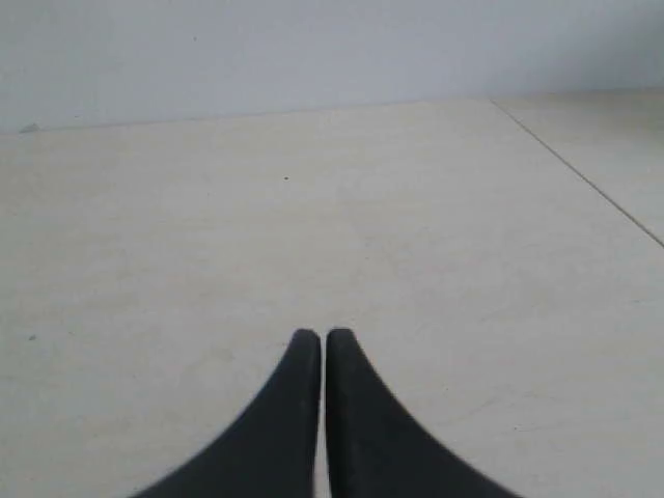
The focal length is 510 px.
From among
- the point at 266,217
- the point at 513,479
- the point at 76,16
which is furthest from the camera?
the point at 76,16

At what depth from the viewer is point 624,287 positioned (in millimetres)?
386

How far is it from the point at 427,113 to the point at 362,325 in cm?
38.7

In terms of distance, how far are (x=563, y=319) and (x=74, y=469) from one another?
317mm

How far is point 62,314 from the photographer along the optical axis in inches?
14.41

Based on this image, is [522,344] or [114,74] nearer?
[522,344]

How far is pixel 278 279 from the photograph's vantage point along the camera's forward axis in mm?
395

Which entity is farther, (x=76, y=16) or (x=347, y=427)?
(x=76, y=16)

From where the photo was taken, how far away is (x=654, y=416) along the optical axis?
0.296m

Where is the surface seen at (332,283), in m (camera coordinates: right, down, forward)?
(0.001, 0.043, 0.391)

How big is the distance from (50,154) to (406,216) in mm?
398

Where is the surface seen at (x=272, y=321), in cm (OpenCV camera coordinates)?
(-4.1, 6.6, 35.9)

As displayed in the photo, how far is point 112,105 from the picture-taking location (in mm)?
616

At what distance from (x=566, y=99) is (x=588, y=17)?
0.103 metres

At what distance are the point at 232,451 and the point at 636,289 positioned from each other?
396mm

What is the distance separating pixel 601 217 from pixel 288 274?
0.938ft

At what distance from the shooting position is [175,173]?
0.533 metres

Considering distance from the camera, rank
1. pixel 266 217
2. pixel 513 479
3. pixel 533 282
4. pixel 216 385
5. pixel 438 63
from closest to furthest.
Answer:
1. pixel 513 479
2. pixel 216 385
3. pixel 533 282
4. pixel 266 217
5. pixel 438 63

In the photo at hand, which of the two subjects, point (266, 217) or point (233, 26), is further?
point (233, 26)

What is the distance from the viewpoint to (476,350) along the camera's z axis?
1.108ft

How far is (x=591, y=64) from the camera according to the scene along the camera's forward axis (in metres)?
0.699

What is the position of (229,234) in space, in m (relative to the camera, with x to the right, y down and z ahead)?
(-0.088, 0.006, 0.444)

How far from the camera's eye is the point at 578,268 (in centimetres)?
40.4
